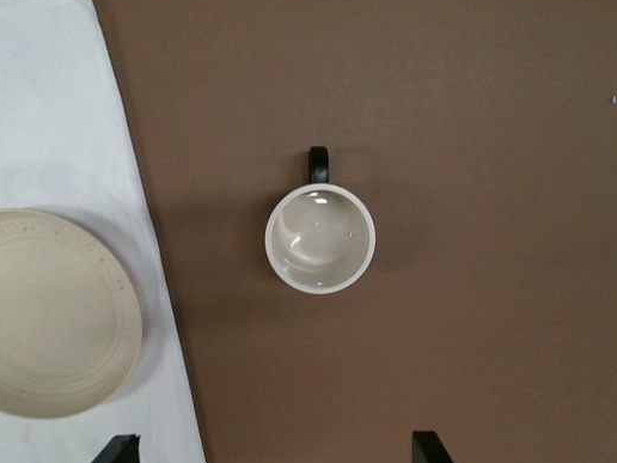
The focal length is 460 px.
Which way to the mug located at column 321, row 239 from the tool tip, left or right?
right

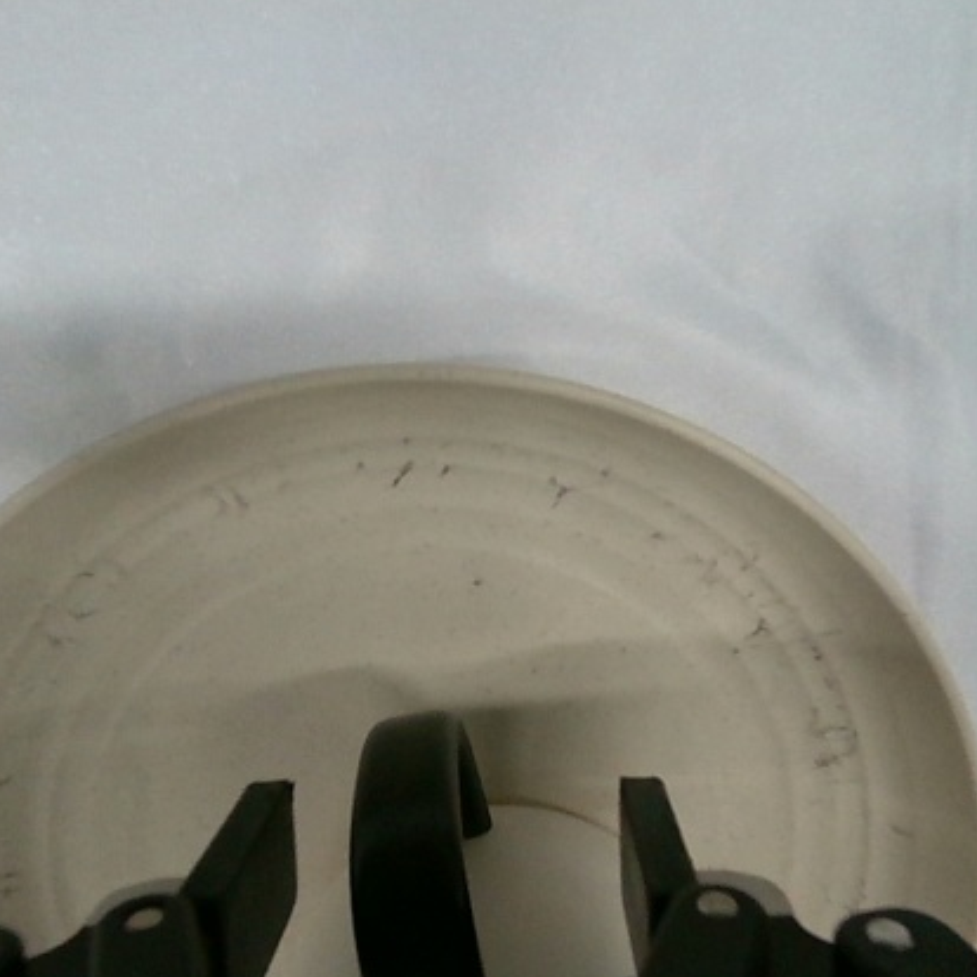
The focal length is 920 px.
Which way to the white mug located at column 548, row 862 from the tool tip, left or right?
right

